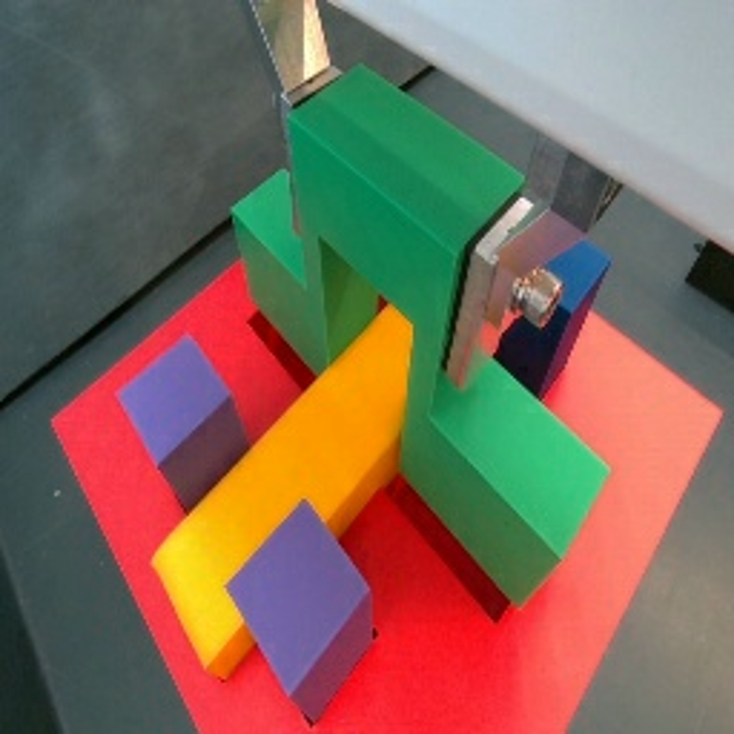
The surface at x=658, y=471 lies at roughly 0.195 m from the camera.
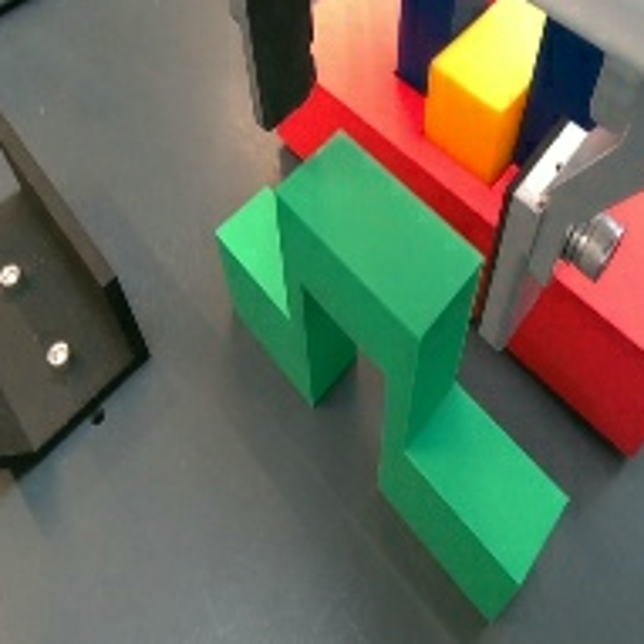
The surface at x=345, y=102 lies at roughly 0.254 m from the camera.
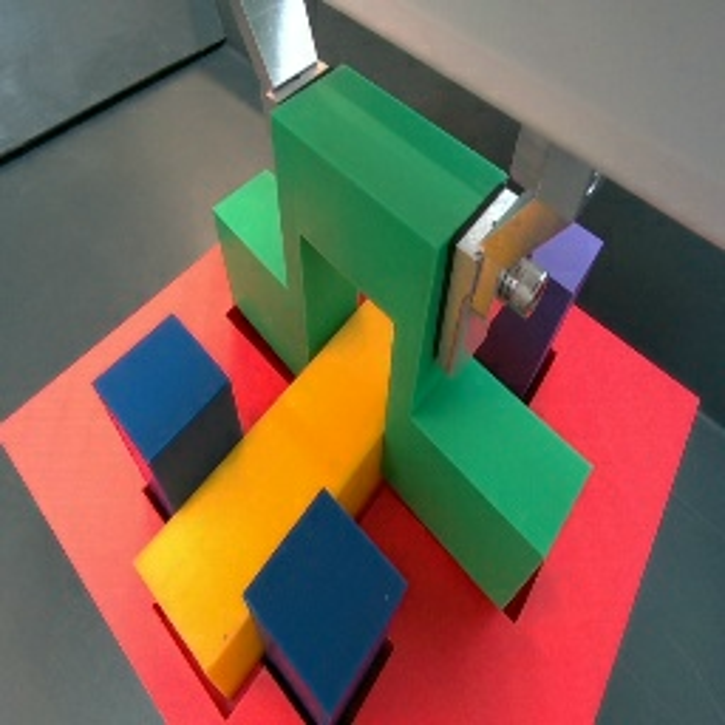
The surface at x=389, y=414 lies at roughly 0.155 m from the camera.
